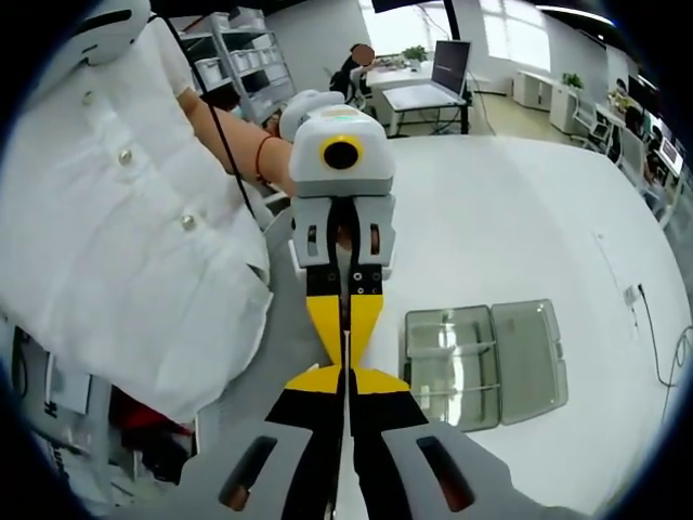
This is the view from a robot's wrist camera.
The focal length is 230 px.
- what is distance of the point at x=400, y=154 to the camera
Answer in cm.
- It's 61.2 cm away.
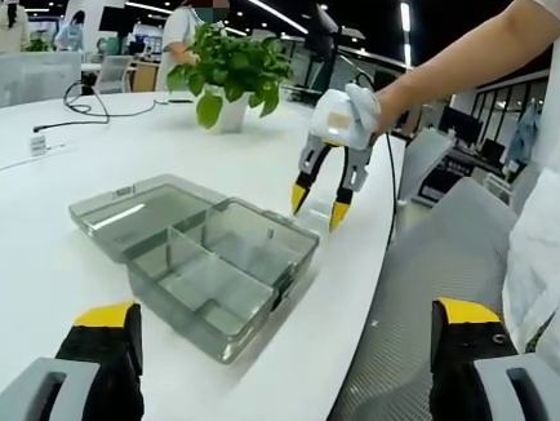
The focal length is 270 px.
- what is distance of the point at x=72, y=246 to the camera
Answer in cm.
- It's 23.4 cm away.
